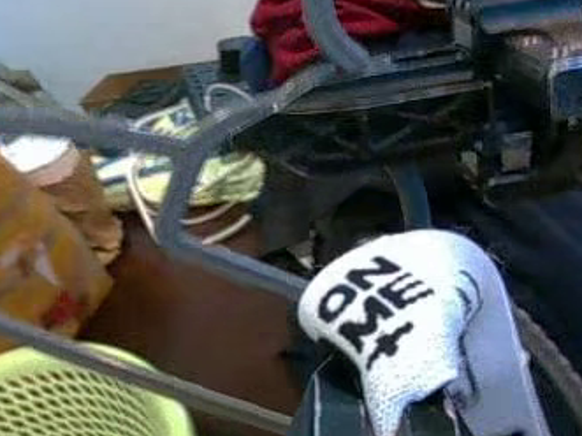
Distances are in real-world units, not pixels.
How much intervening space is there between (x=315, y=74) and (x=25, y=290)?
1.367 feet

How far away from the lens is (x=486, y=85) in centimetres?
18.9

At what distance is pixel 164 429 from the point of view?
1.384ft

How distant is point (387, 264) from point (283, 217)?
435 mm

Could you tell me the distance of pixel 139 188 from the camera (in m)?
0.744

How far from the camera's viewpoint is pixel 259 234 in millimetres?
653

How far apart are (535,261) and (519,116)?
0.213 m

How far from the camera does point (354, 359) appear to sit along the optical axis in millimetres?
87

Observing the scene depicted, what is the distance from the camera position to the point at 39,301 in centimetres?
55.5

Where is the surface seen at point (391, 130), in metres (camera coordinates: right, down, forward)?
(0.027, -0.023, 0.191)

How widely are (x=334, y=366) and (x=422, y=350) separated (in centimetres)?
1.2

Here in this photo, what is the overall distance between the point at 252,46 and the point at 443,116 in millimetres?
491

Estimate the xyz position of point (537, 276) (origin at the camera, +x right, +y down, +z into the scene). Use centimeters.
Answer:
(13.5, 3.2, 38.4)

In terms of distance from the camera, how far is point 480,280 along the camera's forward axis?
0.099 metres

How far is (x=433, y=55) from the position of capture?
194mm

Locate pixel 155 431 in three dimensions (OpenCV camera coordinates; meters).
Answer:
(-0.083, 0.132, 0.436)

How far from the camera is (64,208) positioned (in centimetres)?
68.1

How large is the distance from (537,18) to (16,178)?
425 mm

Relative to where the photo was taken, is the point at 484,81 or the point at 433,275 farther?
the point at 484,81
